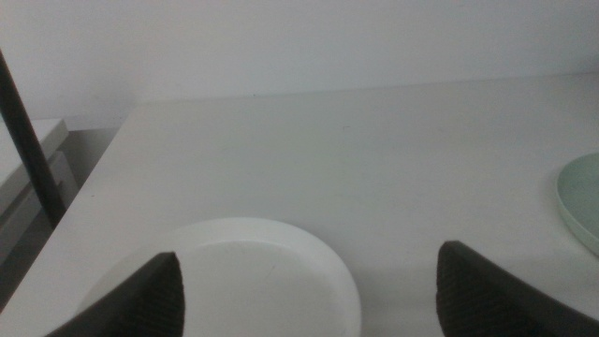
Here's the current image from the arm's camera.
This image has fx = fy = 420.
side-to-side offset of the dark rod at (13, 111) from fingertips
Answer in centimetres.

24.9 cm to the left.

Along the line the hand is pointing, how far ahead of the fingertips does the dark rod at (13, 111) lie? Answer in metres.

0.262 m.

